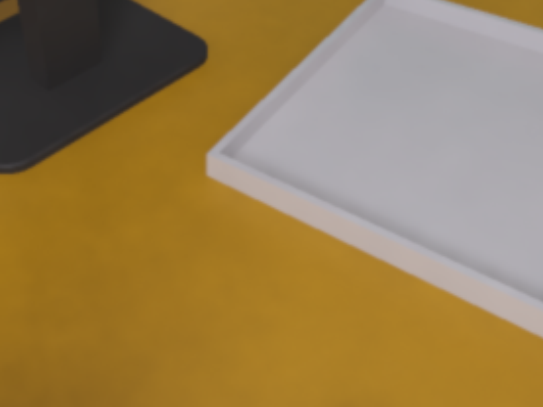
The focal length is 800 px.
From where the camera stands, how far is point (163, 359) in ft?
1.496

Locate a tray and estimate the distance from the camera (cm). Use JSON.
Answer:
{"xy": [457, 149], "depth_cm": 59.1}

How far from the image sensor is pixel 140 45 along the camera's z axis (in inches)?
25.59

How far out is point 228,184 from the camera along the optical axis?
555 millimetres

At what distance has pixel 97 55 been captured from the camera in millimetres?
623

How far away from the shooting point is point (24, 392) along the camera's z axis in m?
0.433
